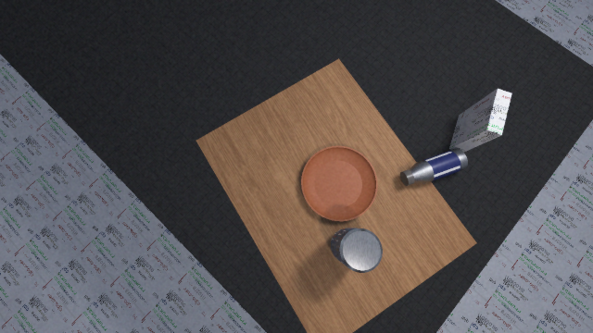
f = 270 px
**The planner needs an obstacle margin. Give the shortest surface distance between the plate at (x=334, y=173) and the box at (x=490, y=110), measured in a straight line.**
17 cm

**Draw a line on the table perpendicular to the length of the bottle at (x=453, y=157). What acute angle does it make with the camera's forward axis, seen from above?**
19°

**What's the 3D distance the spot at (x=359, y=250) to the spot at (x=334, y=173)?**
19 cm

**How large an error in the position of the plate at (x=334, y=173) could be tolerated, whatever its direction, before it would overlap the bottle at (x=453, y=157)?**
5 cm

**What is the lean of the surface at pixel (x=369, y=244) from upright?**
90°

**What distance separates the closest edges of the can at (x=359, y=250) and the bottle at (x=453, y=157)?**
13 cm

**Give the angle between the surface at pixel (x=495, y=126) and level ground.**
1°

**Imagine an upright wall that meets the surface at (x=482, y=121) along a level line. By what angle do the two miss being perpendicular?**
90°

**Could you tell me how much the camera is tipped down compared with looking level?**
77°

